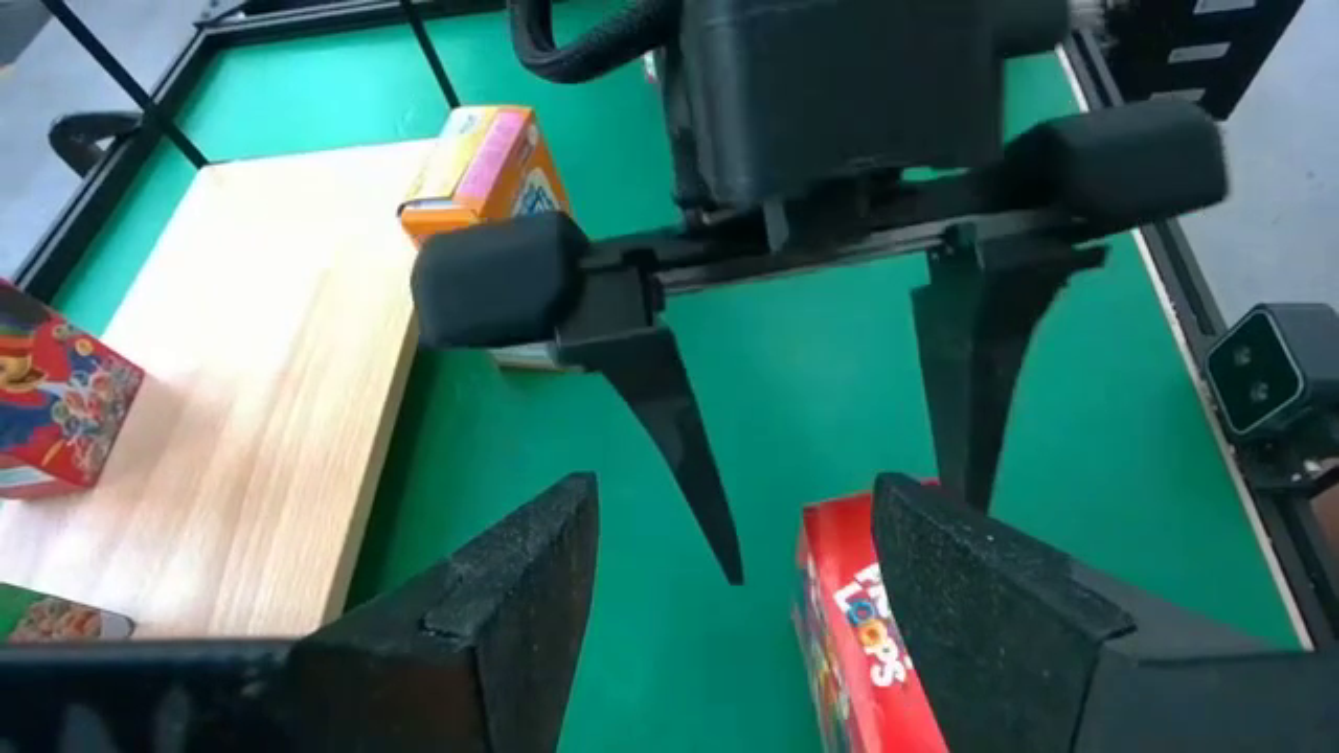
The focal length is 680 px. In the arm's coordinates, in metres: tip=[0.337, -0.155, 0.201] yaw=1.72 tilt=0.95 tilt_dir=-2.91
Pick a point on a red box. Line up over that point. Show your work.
Red box: pixel (67, 379)
Going straight down, the gripper lands at: (760, 709)
Offset right in the picture ≈ -0.325 m
Offset up in the picture ≈ 0.139 m
Picture right, in the arm's axes = (cos(yaw), sin(yaw)) = (cos(1.72), sin(1.72)) = (-0.149, 0.989)
Picture up, in the arm's axes = (-sin(yaw), cos(yaw)) = (-0.989, -0.149)
Move = offset right · picture right + offset up · picture up = -0.325 · (-0.149, 0.989) + 0.139 · (-0.989, -0.149) = (-0.089, -0.342) m
New position = tip + move = (0.337, -0.155) + (-0.089, -0.342) = (0.248, -0.497) m
Distance to move = √((-0.089)² + (-0.342)²) = 0.353 m
Lined up before moving (within 0.02 m)? 0.353 ≥ 0.02, so no
